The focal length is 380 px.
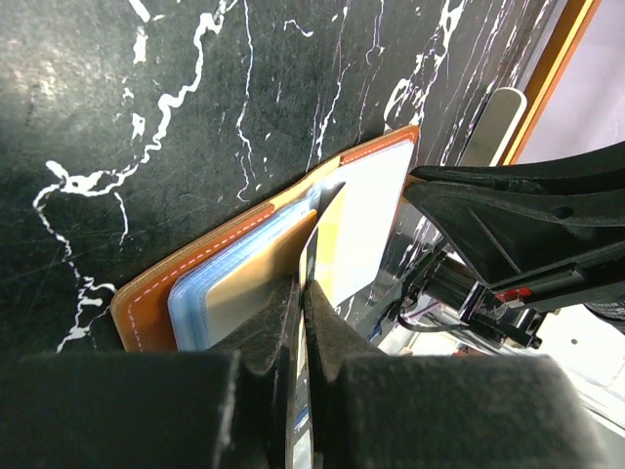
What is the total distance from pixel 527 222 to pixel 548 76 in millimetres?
293

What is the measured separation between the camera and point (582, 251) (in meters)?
0.189

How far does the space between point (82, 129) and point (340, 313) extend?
0.230m

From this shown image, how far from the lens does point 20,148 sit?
6.2cm

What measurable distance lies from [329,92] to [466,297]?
428 mm

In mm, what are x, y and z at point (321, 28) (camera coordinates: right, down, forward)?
(5, -60, 110)

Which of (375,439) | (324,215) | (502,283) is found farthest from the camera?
(502,283)

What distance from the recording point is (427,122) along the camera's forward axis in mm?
229

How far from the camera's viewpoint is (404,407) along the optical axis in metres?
0.031

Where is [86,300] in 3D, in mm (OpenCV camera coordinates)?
(-51, 15, 88)

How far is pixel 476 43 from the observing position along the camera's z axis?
23.5 cm

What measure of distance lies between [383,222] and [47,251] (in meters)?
0.158

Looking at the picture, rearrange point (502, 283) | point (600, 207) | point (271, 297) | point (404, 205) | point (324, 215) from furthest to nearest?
point (404, 205) → point (502, 283) → point (600, 207) → point (324, 215) → point (271, 297)

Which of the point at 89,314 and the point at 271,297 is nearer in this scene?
the point at 89,314

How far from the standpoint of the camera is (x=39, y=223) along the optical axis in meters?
0.071

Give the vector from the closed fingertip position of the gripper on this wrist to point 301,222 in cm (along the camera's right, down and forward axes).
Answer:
(0.0, -2.4, -1.1)

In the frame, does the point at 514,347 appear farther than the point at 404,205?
Yes

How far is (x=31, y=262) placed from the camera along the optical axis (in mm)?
73

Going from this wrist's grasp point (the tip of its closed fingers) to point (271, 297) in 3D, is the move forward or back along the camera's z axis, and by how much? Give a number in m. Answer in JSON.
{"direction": "back", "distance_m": 0.031}

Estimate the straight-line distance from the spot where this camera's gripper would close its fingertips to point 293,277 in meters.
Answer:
0.009

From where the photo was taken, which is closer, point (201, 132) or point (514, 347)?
point (201, 132)

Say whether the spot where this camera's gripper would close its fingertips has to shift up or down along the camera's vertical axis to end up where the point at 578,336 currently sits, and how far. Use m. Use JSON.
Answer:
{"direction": "down", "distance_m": 0.094}

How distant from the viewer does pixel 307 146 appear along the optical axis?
0.133 m

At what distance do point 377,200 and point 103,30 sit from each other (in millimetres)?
141

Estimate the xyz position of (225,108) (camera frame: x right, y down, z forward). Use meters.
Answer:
(-0.020, -0.032, 0.095)

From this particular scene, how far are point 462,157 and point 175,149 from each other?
332 mm

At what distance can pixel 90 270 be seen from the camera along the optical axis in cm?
8.5
